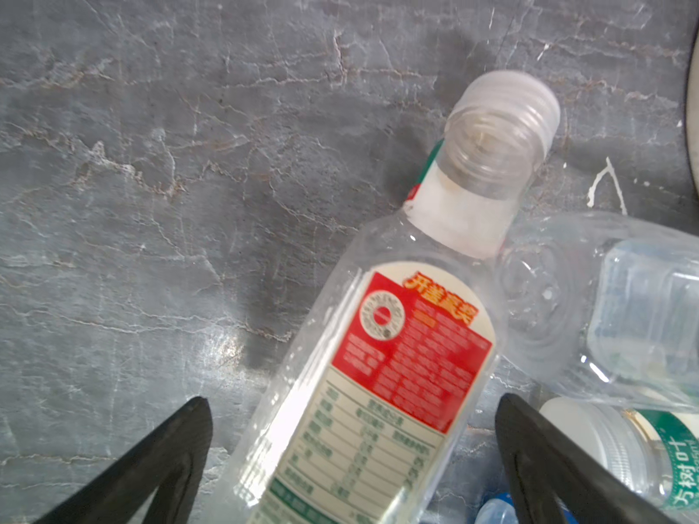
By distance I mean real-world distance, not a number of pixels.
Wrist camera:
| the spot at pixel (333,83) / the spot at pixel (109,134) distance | 9.8 cm |
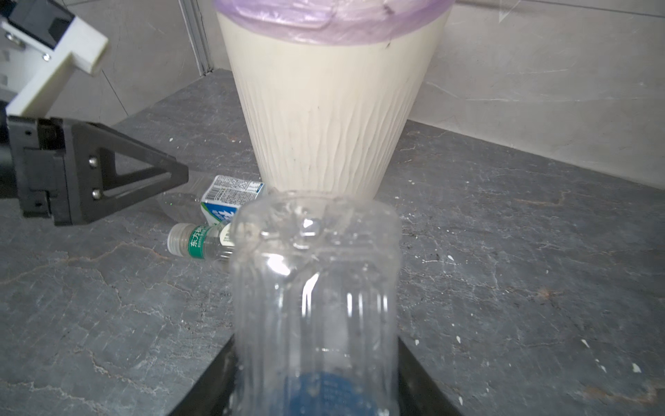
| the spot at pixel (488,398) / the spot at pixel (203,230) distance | 36.3 cm |
